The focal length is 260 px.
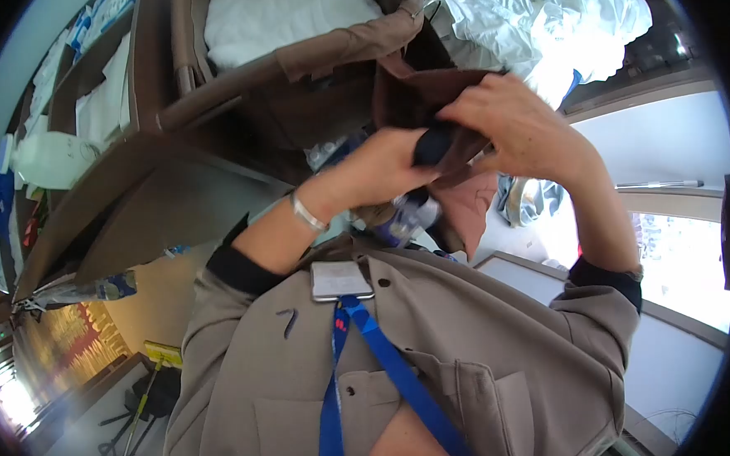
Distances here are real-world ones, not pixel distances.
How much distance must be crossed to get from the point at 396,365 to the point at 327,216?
0.499ft

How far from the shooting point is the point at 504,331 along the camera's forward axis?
17.4 centimetres

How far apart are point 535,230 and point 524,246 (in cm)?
13.2

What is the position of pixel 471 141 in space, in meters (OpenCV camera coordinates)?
(0.102, -0.082, 0.219)

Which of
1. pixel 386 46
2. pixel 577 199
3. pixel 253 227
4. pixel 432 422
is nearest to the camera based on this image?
pixel 432 422

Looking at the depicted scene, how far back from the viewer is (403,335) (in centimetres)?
19.2

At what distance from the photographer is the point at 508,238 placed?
137.5cm

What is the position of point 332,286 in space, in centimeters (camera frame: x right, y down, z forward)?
(-3.1, 5.5, 23.6)

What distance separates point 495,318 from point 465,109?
18.6cm

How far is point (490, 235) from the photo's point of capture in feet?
4.46

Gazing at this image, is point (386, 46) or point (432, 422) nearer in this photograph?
point (432, 422)

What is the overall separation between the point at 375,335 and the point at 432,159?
16.0 centimetres

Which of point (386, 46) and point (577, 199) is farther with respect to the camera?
point (386, 46)

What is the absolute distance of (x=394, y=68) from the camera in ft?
0.74

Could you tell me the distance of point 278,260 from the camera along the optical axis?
25.0cm

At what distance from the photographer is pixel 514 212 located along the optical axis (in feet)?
4.16

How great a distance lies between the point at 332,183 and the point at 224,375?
0.19 metres

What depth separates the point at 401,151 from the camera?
23.4cm

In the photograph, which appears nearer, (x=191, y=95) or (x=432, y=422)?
(x=432, y=422)

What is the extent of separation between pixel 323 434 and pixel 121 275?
1.11m

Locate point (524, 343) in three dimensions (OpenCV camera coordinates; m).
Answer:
(0.131, 0.092, 0.162)

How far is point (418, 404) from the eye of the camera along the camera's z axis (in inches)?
5.21

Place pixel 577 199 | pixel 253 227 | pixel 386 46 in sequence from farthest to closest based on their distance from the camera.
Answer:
pixel 253 227 → pixel 386 46 → pixel 577 199
